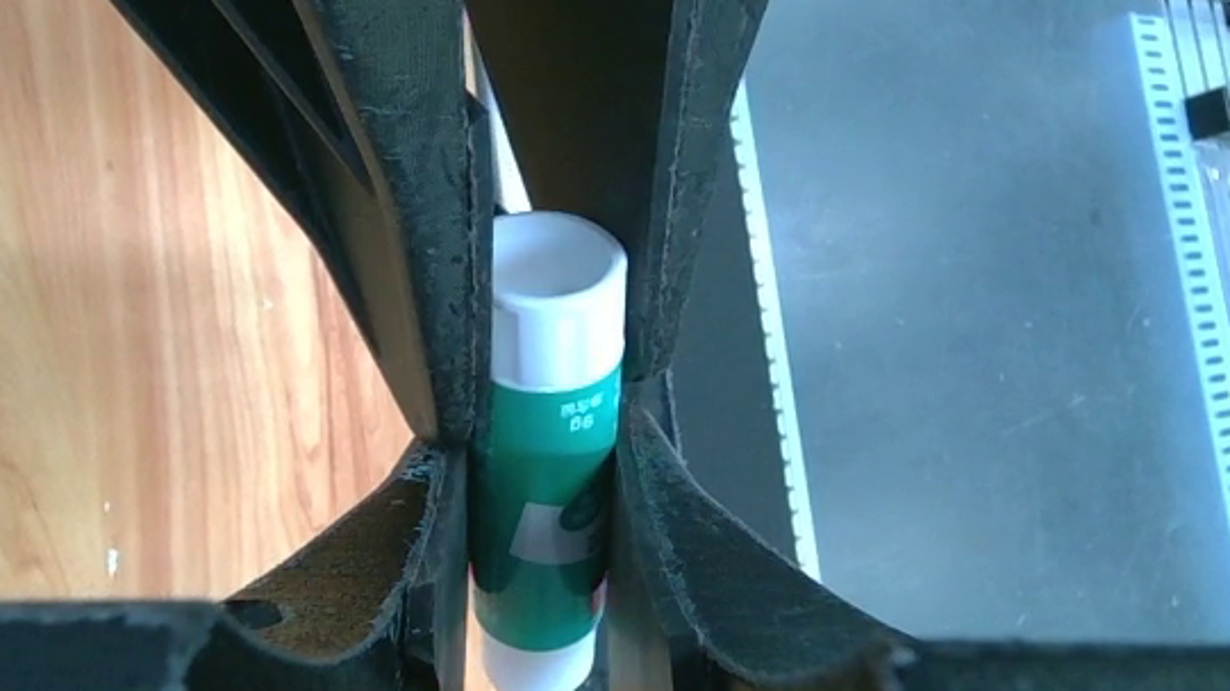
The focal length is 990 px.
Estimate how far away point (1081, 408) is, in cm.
53.1
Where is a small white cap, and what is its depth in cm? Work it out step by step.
Location: (533, 676)
Edges: (485, 665), (592, 665)
Size in pixels = 592 − 485 = 107 px
Real size ≈ 1.5 cm
Depth = focal length × real size / size in pixels = 990 × 1.5 / 107 = 13.9 cm
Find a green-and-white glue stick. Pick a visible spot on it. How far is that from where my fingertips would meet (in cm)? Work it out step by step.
Where the fingertips would meet: at (545, 427), depth ≈ 14.9 cm
Green-and-white glue stick: at (539, 562), depth ≈ 12.5 cm
Ahead = object depth − fingertip depth = 12.5 − 14.9 = -2.4 cm
Right of the fingertips ≈ 0.0 cm
Down from the fingertips ≈ 1.5 cm
Total distance = √(ahead² + right² + down²) = √((-2.4)² + 0.0² + 1.5²) = 2.8 cm
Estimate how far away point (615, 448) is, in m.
0.125
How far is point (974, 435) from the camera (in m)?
0.484
